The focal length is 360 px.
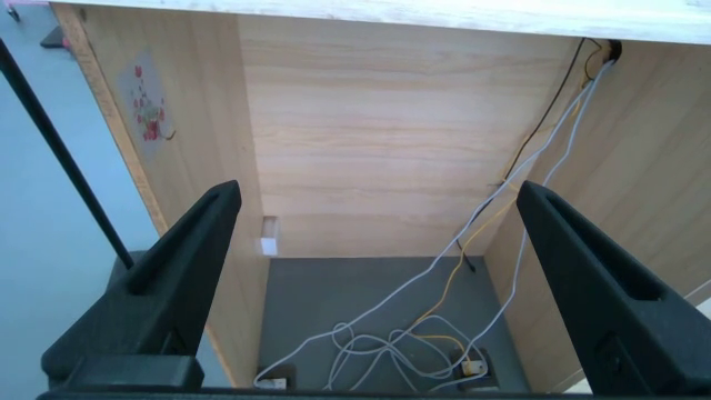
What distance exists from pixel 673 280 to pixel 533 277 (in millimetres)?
401

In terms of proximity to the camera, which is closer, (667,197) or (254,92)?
(667,197)

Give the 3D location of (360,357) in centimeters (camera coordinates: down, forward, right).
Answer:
(42.1, 108.0, 1.9)

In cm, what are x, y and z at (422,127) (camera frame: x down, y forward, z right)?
(-20.6, 92.1, 16.9)

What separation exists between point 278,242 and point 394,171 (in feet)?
1.285

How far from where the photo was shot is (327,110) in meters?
0.865

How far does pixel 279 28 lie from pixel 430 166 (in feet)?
1.685

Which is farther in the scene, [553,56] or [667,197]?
[553,56]

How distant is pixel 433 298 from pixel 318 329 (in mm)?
383

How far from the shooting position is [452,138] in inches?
37.63

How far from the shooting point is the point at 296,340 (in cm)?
109.6

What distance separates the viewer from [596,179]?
2.726 feet

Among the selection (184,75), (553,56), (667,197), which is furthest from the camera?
(553,56)

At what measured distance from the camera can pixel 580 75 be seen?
83.1 cm

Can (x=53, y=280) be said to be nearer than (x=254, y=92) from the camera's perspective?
No

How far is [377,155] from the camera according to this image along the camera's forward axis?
0.971 m

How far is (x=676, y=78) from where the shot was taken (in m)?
0.661

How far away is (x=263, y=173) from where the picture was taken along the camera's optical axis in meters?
0.984

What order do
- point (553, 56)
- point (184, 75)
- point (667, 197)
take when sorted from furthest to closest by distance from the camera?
point (553, 56) → point (667, 197) → point (184, 75)

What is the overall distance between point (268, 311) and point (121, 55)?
3.193 ft

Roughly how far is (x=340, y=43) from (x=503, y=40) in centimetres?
34.6

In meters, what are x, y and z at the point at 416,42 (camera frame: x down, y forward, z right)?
(-0.348, 0.772, 0.128)

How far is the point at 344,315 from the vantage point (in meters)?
1.156
